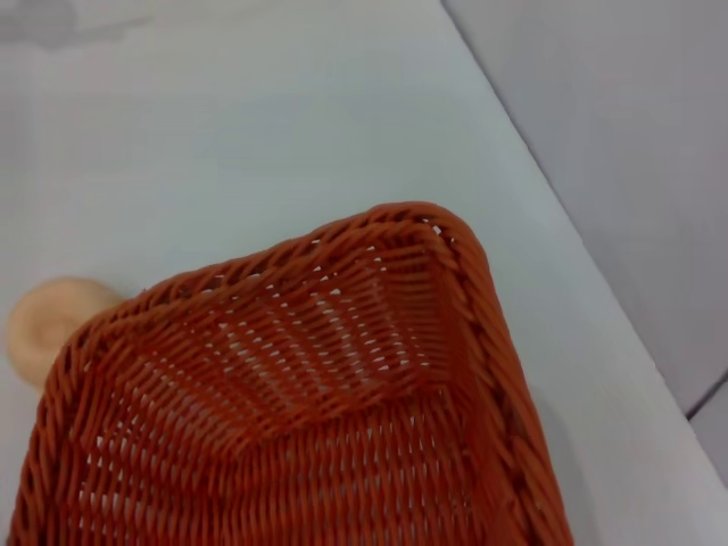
Query: Determine whether the orange basket at (306, 398) is located at a distance greater than 20 centimeters from the camera.
Result: yes
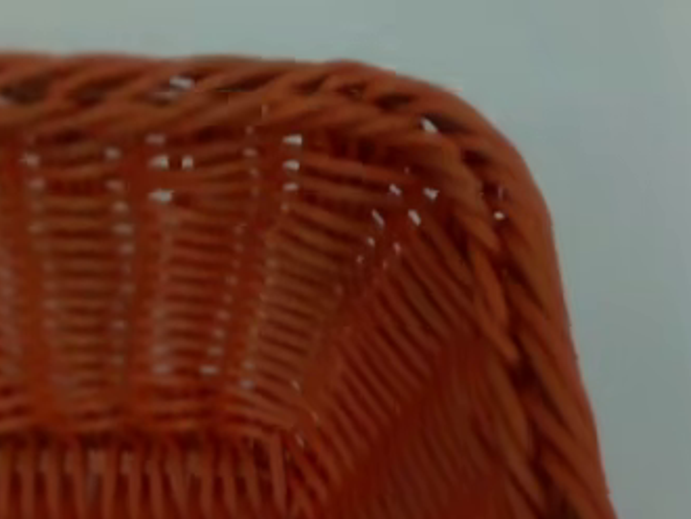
Query: Determine whether the orange basket at (76, 494) is located at a distance greater than 50 centimeters from the camera.
Result: no
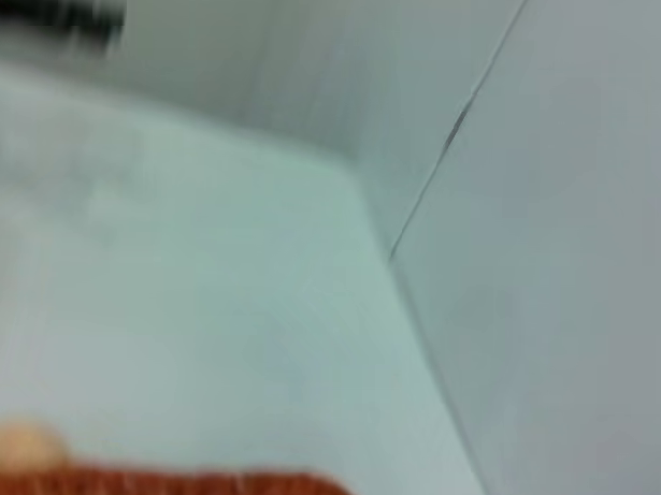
Query: Determine whether the point at (49, 432) is located at a distance greater than 28 centimeters from the camera.
Result: yes
